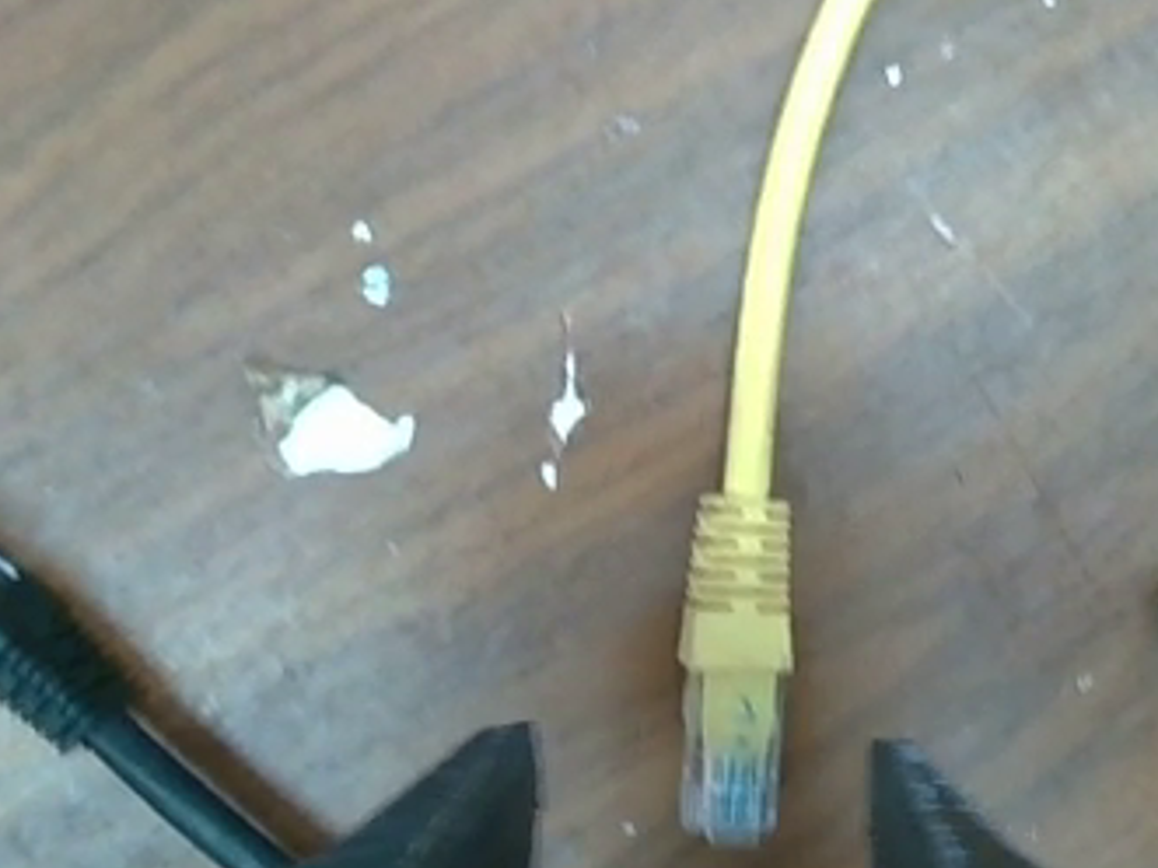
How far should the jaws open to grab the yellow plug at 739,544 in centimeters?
The real width of the yellow plug at 739,544 is roughly 1.3cm.

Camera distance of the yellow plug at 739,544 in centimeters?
The range from the camera to the yellow plug at 739,544 is 17.4cm.

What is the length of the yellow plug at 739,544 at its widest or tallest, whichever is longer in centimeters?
Tip to tip, the yellow plug at 739,544 measures about 4.4cm.

